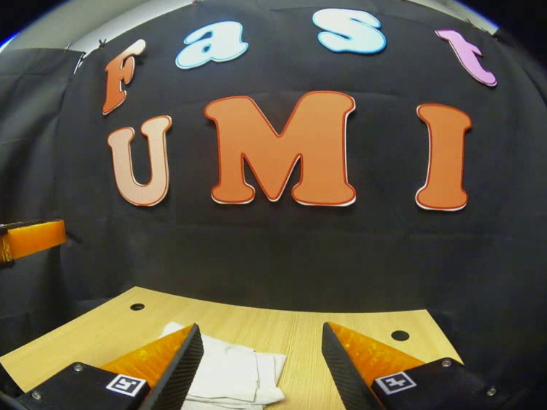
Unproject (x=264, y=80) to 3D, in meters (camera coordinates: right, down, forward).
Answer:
(-0.016, -0.362, 0.516)

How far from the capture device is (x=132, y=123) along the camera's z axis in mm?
614

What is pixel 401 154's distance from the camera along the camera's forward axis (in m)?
0.484

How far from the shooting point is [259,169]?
0.554 meters

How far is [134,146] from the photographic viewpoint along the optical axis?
0.629 m

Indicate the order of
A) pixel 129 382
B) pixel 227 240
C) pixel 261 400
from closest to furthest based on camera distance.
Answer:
1. pixel 129 382
2. pixel 261 400
3. pixel 227 240

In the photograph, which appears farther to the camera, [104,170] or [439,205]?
[104,170]

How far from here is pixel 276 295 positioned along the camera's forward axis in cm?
63.4

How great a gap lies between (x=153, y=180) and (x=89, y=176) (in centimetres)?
34.5

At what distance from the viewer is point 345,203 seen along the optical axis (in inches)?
20.82

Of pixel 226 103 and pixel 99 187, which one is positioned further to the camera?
pixel 99 187

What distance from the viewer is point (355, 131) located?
497mm

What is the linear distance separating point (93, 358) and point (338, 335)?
0.620m

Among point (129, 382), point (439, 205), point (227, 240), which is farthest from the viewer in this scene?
point (227, 240)

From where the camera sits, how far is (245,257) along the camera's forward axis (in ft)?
2.032

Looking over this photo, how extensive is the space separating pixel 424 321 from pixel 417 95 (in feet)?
2.341

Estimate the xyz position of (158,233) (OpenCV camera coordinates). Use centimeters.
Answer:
(-36.3, 9.6, 66.3)

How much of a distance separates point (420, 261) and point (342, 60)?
2.065ft

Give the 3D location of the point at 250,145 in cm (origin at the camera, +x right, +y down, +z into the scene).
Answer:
(-5.4, -16.6, 54.6)

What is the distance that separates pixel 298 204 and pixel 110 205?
656 mm

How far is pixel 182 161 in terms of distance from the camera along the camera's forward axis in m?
0.599

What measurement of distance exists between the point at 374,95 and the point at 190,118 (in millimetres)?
481

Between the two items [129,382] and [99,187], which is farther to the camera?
[99,187]
